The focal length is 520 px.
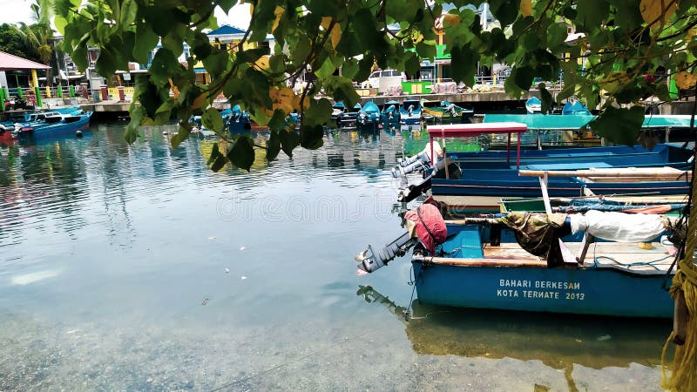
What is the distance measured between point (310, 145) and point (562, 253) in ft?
19.3

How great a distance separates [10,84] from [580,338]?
201ft

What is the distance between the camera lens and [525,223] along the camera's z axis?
272 inches

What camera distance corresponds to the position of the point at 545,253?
23.1 ft

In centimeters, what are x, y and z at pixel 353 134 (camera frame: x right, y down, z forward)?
(31, -392, 3325)

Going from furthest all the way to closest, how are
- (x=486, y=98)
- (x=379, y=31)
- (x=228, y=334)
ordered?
(x=486, y=98) → (x=228, y=334) → (x=379, y=31)

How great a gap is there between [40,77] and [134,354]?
61.6 meters

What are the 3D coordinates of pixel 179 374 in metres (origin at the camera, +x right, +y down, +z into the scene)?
(-2.29, 2.41, 7.04)

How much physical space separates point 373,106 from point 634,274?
103 feet

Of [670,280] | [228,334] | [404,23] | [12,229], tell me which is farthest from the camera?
[12,229]

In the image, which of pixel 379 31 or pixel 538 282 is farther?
pixel 538 282

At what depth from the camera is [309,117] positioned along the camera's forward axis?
7.82 feet

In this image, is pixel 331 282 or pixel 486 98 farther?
pixel 486 98

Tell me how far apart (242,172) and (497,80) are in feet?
107

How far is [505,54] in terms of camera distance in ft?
8.45

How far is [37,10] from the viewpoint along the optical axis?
202cm

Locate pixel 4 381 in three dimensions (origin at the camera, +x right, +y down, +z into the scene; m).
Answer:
(-4.65, 2.50, 7.04)

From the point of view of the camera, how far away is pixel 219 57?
211 cm

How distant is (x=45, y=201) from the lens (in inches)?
661

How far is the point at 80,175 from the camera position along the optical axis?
21.3 m

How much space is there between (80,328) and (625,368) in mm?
8137

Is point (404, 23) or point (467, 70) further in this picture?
point (404, 23)

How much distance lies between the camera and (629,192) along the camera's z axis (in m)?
10.7
